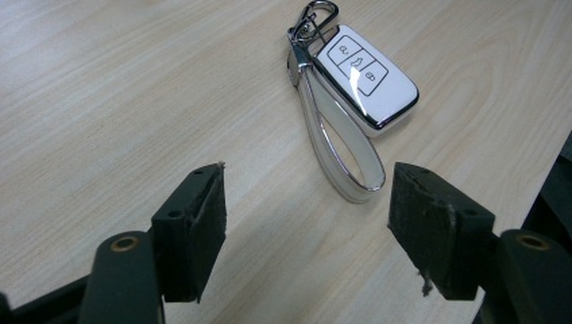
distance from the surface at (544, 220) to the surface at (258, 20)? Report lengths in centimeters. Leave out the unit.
26.2
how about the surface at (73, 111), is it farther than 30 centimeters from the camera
no
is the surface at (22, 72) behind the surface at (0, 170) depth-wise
yes
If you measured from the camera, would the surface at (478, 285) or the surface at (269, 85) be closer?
surface at (478, 285)
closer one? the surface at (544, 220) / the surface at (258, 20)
surface at (258, 20)
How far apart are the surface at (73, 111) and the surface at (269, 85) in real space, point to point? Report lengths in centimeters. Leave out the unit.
10.1
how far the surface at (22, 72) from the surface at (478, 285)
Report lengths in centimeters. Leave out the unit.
21.6
